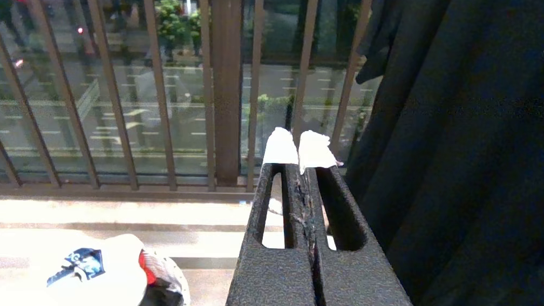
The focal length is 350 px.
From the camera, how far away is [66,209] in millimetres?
1088

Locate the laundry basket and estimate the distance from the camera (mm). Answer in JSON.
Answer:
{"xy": [178, 297], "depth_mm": 845}

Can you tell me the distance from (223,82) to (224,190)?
386mm

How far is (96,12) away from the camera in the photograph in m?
0.795

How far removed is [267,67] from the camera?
897 mm

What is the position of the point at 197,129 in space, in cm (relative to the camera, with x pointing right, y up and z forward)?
(-22.4, 7.0, 104.5)

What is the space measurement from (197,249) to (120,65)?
2.155ft

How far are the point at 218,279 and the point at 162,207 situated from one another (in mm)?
345

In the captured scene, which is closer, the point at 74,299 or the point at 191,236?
the point at 74,299

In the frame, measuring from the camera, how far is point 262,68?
0.898 meters

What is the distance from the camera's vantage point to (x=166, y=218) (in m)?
1.097

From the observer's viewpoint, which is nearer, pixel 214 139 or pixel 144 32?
pixel 144 32

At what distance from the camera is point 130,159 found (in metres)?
1.083

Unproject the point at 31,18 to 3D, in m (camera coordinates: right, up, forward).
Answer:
(-0.558, 0.313, 0.798)

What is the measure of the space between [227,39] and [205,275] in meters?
0.838

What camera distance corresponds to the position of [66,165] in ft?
3.635

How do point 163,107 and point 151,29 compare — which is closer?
point 151,29

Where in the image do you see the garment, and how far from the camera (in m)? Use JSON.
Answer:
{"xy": [95, 286], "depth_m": 0.757}

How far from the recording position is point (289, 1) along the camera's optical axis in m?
0.793
